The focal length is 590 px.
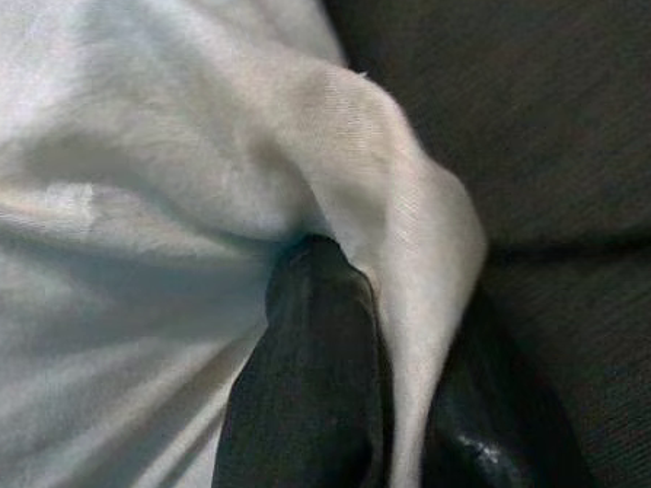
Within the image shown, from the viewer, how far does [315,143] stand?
0.077 meters

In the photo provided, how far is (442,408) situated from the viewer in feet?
0.197

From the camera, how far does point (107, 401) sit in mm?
93

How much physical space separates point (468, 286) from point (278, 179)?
3.0 cm

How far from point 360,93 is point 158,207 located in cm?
3.3

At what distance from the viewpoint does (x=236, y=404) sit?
6.6 centimetres

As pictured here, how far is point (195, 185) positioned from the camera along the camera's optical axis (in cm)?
8.3

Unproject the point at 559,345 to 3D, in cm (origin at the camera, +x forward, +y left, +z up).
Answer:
(9.2, -3.6, -1.6)

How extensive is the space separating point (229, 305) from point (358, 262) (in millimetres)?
27

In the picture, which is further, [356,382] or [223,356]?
[223,356]

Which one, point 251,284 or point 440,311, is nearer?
point 440,311

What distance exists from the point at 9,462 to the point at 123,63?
2.38 inches

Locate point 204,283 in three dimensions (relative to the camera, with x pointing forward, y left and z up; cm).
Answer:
(9.0, 1.8, -0.6)

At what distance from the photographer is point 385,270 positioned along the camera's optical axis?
0.071 m

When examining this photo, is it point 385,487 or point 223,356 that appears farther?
point 223,356

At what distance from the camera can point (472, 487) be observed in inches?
2.24

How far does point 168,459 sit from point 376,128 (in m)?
0.061

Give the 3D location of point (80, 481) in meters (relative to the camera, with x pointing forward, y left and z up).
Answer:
(0.091, 0.037, -0.036)

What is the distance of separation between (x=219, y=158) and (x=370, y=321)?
0.106 ft

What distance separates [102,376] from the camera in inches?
3.66

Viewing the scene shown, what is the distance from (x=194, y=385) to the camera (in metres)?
0.096
